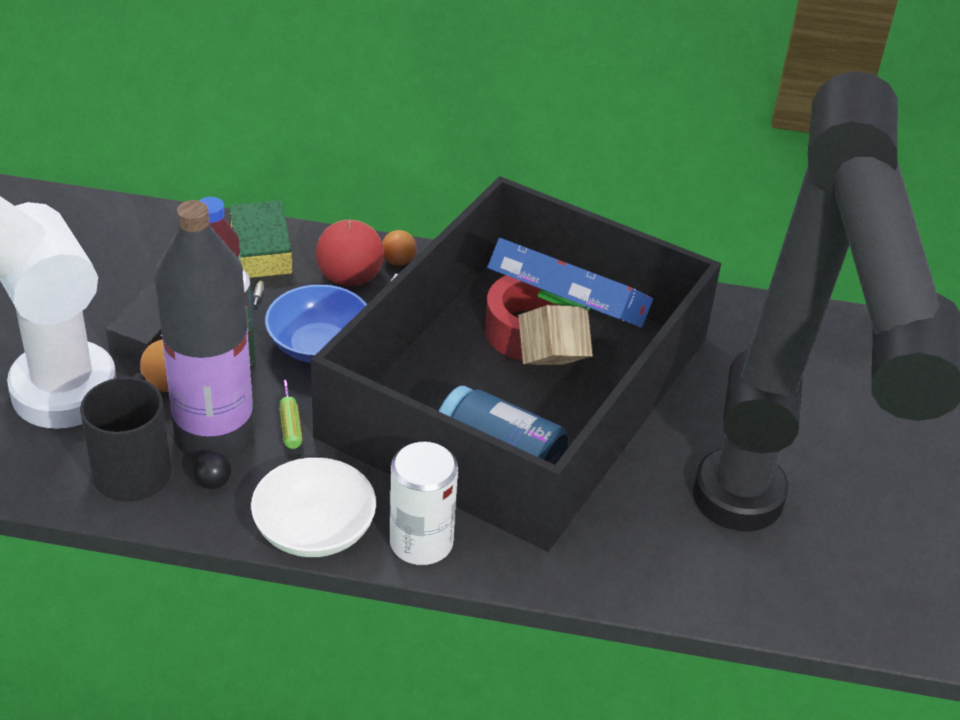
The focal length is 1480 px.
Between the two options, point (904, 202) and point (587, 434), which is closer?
point (904, 202)

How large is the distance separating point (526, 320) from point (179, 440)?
1.346 feet

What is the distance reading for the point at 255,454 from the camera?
5.343ft

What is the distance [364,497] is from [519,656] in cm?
87.8

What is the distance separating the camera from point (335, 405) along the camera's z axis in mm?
1595

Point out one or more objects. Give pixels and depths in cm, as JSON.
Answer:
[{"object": "bottle", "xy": [205, 338], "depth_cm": 149.4}, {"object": "bowl", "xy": [313, 506], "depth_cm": 157.3}]

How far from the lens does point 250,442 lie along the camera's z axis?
1.639 metres

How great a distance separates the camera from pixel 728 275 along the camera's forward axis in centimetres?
308.4

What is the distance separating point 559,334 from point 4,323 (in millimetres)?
663

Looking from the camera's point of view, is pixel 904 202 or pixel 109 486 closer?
pixel 904 202

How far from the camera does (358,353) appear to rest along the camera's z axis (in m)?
1.647

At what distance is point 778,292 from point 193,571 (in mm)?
1355

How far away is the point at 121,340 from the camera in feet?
5.610

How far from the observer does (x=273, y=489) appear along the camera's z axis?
1.563 metres

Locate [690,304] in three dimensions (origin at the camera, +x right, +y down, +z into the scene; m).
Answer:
(0.238, -0.063, 1.672)

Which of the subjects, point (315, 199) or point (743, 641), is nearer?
point (743, 641)

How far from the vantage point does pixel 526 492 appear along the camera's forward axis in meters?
1.510

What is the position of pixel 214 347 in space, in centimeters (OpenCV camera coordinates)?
(-27.0, -1.3, 150.6)
